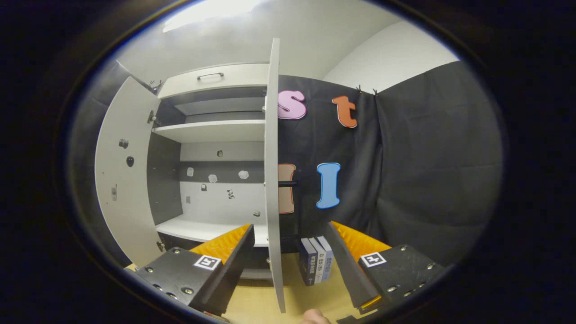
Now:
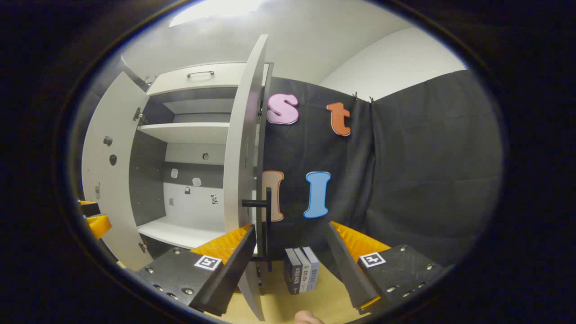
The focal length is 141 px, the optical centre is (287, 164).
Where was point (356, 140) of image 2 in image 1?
[363, 131]
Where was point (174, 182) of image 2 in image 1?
[190, 180]
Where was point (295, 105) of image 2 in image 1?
[302, 101]
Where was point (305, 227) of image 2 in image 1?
[318, 217]
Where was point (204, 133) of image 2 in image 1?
[218, 131]
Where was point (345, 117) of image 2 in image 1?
[351, 109]
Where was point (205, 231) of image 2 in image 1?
[223, 225]
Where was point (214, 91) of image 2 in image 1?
[225, 91]
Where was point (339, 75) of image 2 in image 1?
[341, 69]
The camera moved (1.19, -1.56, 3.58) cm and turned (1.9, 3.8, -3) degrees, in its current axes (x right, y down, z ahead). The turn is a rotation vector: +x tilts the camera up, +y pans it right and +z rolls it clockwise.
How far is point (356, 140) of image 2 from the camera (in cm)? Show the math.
In image 1: (363, 131)
Lens distortion: too large to triangulate
Depth by eye ≈ 78.8 cm
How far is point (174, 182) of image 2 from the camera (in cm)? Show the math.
In image 1: (190, 180)
Lens distortion: too large to triangulate
Depth by eye ≈ 53.4 cm
